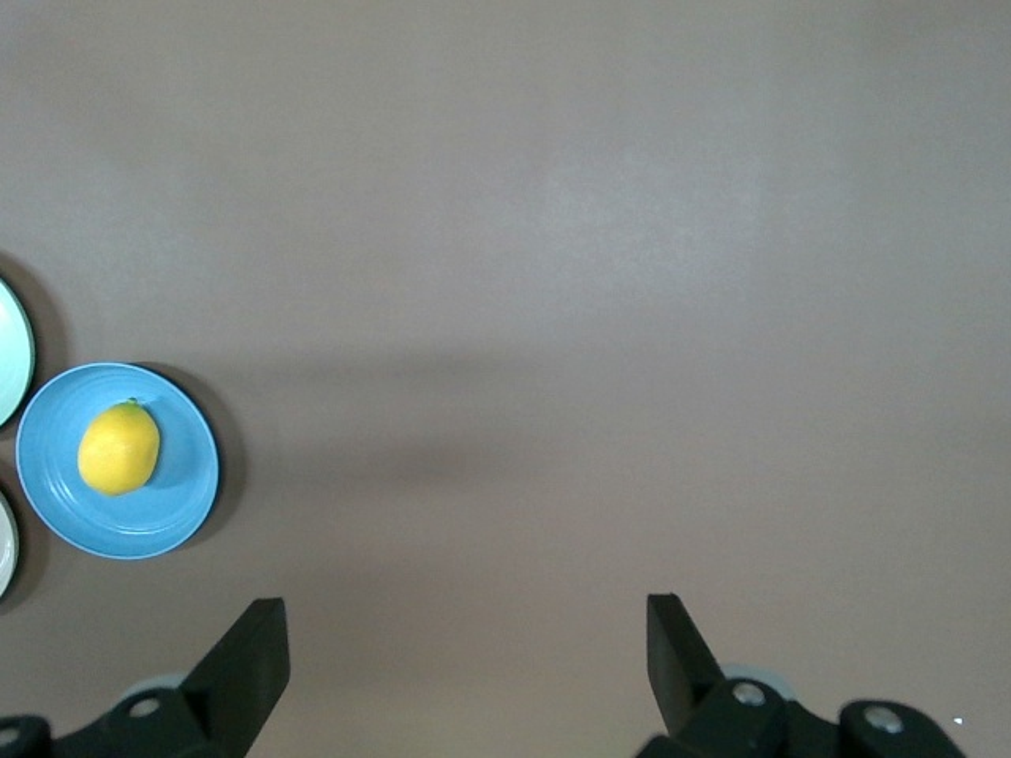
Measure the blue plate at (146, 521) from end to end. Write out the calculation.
Physical size: about 19.3 cm
Edges: (18, 461), (217, 461)
Size in the image = 217 - 18 = 199 px
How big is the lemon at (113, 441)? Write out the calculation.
Physical size: about 7.3 cm
Edges: (100, 414), (136, 486)
Size in the image = sqrt((136 - 100)^2 + (486 - 414)^2) = 80 px
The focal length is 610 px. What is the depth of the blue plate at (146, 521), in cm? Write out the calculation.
Distance from the camera = focal length * physical size / size in the image = 610 * 19.3 / 199 = 59.2 cm
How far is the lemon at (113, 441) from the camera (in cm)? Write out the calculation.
Distance from the camera = focal length * physical size / size in the image = 610 * 7.3 / 80 = 55.7 cm
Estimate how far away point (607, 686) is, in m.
0.637
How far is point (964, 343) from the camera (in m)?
0.574
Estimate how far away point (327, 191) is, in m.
0.570
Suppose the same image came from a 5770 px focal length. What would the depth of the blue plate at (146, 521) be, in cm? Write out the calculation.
Distance from the camera = focal length * physical size / size in the image = 5770 * 19.3 / 199 = 559.6 cm
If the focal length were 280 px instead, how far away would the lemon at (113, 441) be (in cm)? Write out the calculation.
Distance from the camera = focal length * physical size / size in the image = 280 * 7.3 / 80 = 25.6 cm
